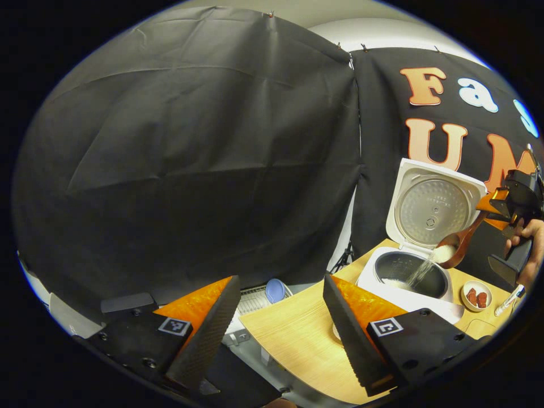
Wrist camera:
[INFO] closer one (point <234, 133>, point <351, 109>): point <234, 133>
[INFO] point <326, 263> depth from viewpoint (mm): 1373
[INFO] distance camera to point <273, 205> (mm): 737
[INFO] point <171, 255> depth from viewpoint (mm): 539
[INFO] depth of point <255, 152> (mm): 589
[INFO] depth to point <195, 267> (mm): 615
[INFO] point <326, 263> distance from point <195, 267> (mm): 1097
